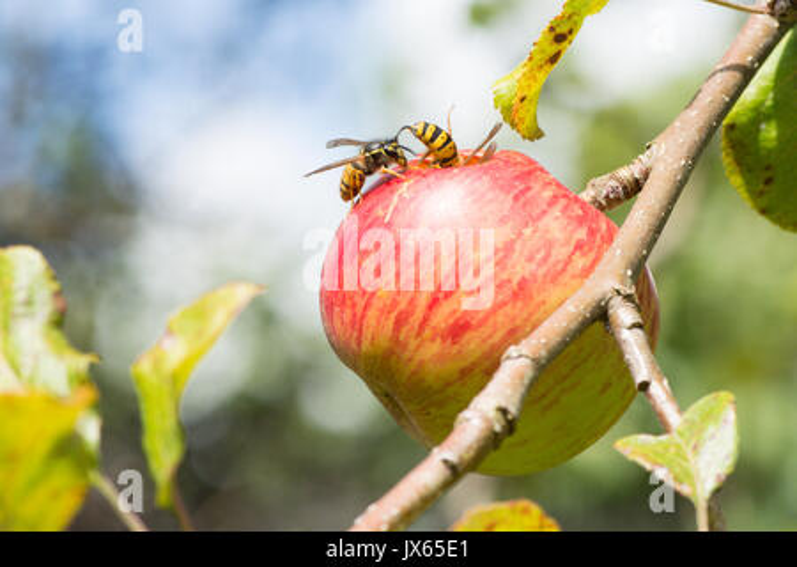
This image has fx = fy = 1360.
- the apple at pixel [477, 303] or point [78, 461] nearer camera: point [78, 461]
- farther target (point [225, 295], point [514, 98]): point [514, 98]
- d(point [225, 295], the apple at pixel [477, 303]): 7.4 cm
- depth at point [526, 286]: 28.4 cm
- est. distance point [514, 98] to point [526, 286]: 5.2 cm
